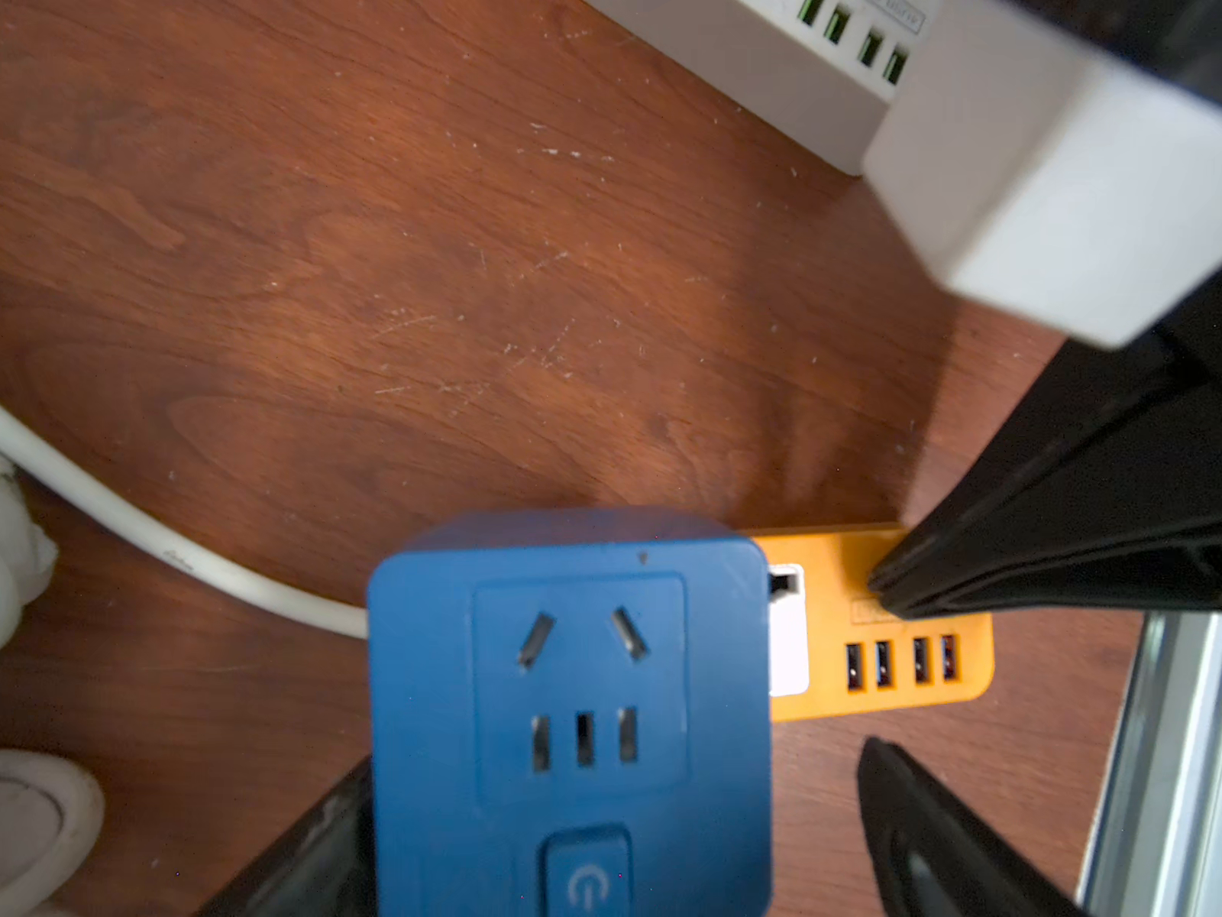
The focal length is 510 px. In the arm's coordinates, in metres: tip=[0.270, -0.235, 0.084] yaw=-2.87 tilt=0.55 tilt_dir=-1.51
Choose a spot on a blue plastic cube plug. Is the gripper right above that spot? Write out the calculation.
Blue plastic cube plug: pixel (570, 716)
Where the gripper would land: (640, 759)
Gap right in the image ≈ -0.013 m
Gap up in the image ≈ 0.014 m
Image right, in the arm's axes = (cos(yaw), sin(yaw)) = (cos(-2.87), sin(-2.87)) = (-0.963, -0.268)
Image up, in the arm's axes = (-sin(yaw), cos(yaw)) = (0.268, -0.963)
Move = gap right × image right + gap up × image up = -0.013 × (-0.963, -0.268) + 0.014 × (0.268, -0.963) = (0.016, -0.010) m
Target = tip + move = (0.270, -0.235) + (0.016, -0.010) = (0.286, -0.245) m
Distance to move = √(0.016² + (-0.010)²) = 0.019 m
Lined up (within 0.02 m)? 0.019 < 0.02, so yes
